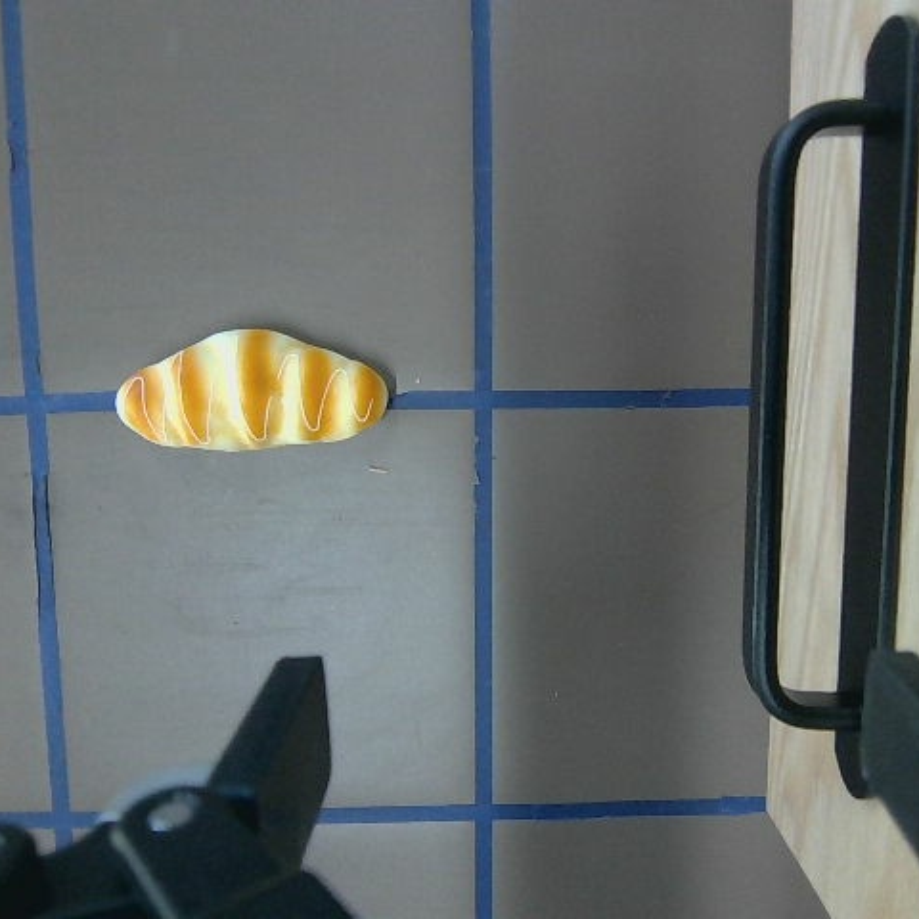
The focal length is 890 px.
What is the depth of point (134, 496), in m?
0.491
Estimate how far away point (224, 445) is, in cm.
48.0
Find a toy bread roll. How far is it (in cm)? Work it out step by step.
Pixel: (249, 395)
Opposite edges: (117, 390), (389, 390)
Size in the image = 389 - 117 = 272 px
Actual size ~ 14.5 cm
Distance = focal length * actual size / size in the image = 890 * 14.5 / 272 = 47.4 cm
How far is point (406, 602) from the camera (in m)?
0.501
